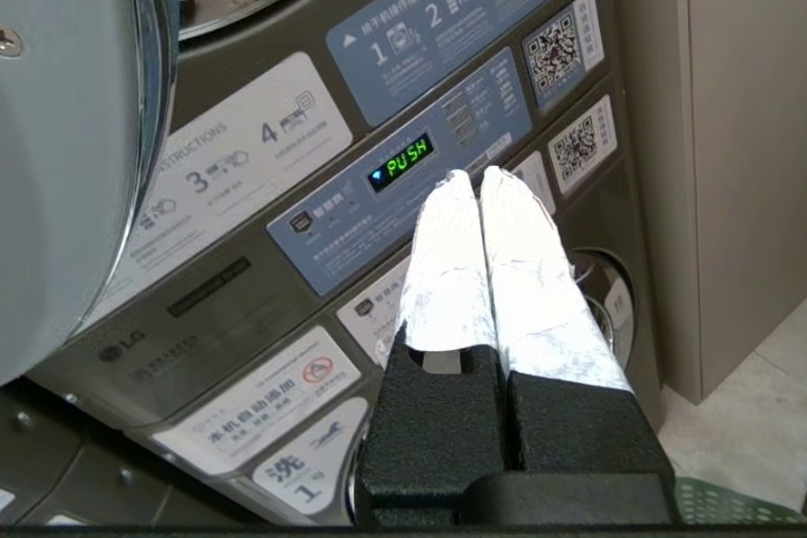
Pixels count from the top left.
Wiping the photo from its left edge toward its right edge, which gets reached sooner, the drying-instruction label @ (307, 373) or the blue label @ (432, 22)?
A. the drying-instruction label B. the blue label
A.
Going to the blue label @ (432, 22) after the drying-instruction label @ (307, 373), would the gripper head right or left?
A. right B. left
A.
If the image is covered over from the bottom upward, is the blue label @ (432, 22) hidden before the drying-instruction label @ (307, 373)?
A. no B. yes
A.
